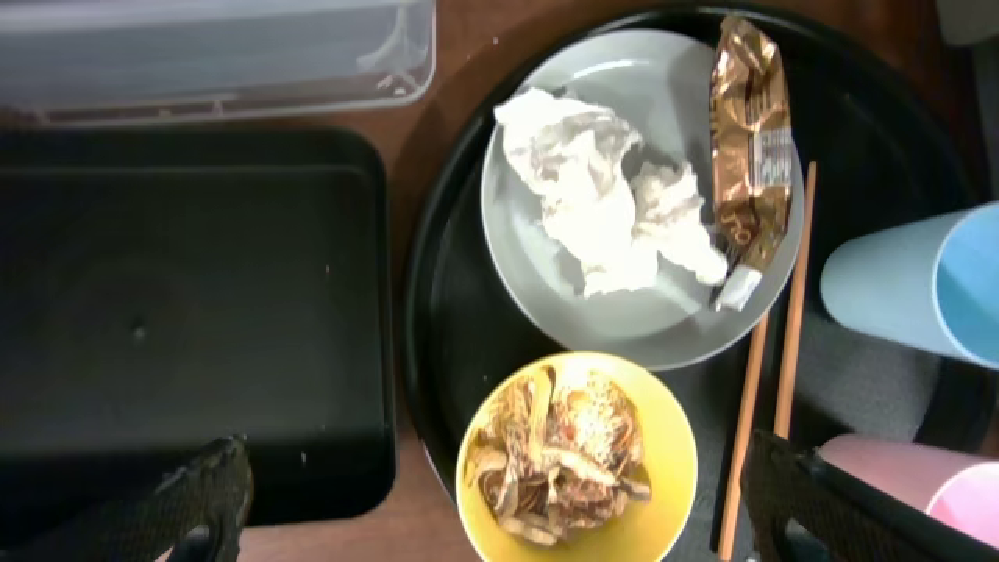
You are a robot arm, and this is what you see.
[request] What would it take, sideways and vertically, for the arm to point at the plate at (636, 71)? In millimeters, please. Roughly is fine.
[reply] Right by 78 mm; up by 53 mm
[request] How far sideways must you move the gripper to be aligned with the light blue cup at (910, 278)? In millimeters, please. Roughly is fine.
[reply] Right by 197 mm
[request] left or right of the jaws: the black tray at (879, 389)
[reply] Right
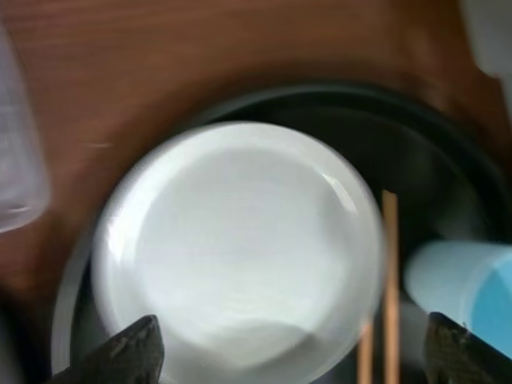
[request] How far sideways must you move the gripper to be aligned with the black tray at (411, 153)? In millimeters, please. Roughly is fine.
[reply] Right by 92 mm
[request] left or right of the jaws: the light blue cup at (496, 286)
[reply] Right
